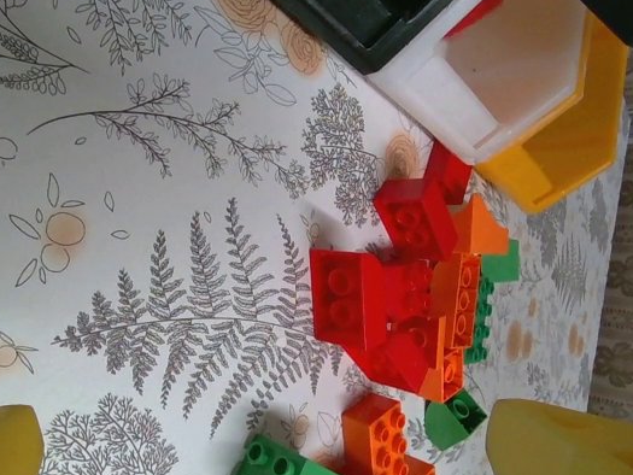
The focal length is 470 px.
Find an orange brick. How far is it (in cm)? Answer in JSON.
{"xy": [375, 422], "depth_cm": 25.5}
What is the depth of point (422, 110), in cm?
24.6
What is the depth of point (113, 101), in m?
0.163
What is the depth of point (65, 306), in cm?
15.5
